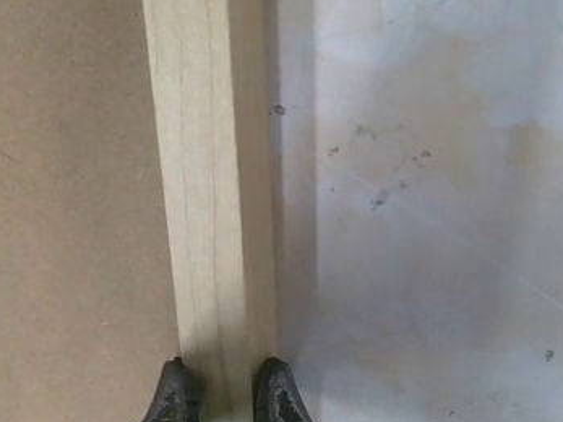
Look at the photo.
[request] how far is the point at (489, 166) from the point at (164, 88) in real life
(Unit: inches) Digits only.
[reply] 2.2
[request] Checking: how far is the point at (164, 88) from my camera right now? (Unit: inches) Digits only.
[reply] 4.5
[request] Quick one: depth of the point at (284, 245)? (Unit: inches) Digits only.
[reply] 5.4
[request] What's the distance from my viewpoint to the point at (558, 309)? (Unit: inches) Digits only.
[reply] 4.9
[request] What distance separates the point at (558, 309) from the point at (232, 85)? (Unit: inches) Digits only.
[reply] 2.7
